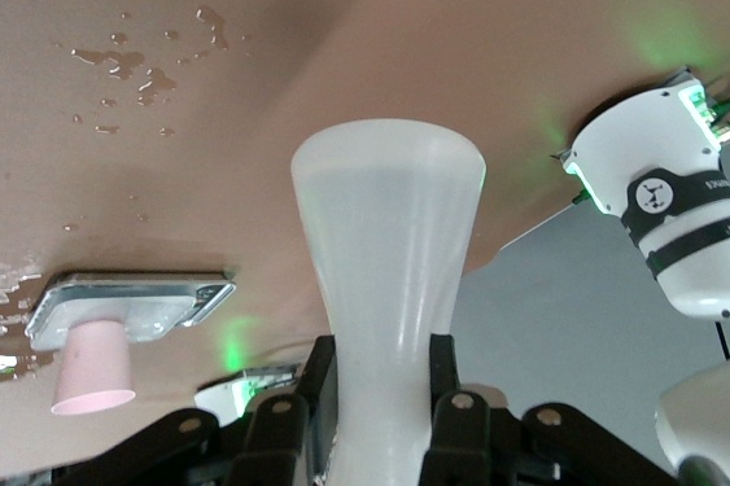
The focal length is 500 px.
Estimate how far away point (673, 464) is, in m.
0.474
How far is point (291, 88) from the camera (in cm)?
40.1
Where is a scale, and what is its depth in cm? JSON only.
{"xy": [156, 298], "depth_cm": 57.1}
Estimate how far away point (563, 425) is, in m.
0.105
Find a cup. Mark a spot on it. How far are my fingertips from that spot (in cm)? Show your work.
Where the fingertips would meet: at (384, 359), depth ≈ 16.4 cm
Cup: at (95, 367), depth ≈ 52.9 cm
Forward = object depth − fingertip depth = 52.9 − 16.4 = 36.5 cm
Right of the fingertips ≈ -33.3 cm
Down from the fingertips ≈ 14.3 cm
Distance = √(forward² + right² + down²) = √(36.5² + (-33.3)² + 14.3²) = 51.4 cm
